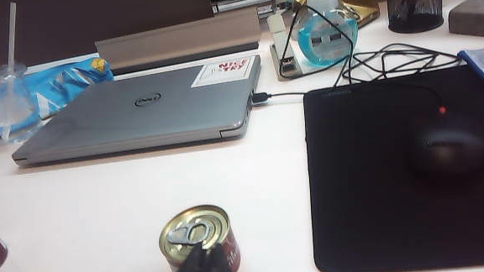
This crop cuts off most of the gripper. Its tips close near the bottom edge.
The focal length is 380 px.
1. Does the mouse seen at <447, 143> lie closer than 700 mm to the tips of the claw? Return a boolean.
true
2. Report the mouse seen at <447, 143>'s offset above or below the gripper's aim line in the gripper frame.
down by 101 mm
